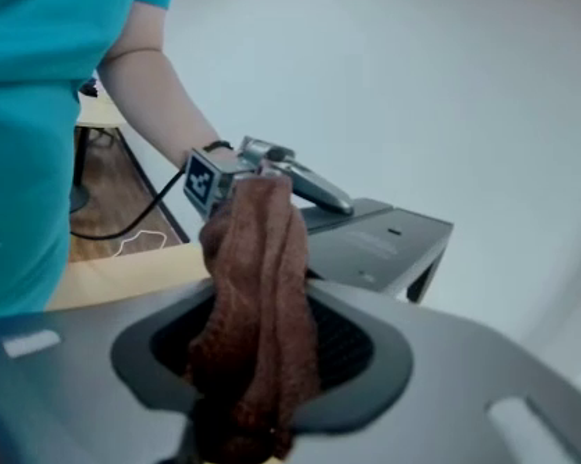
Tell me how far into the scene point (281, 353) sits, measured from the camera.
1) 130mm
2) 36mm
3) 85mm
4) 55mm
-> 3) 85mm
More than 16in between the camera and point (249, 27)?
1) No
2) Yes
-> 2) Yes
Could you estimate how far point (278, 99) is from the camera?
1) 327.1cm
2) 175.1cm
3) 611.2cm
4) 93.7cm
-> 4) 93.7cm
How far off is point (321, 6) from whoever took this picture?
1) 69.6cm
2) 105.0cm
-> 1) 69.6cm
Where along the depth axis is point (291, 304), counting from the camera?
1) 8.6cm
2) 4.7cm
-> 1) 8.6cm
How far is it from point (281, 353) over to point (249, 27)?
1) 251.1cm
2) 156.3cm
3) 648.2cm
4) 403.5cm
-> 2) 156.3cm
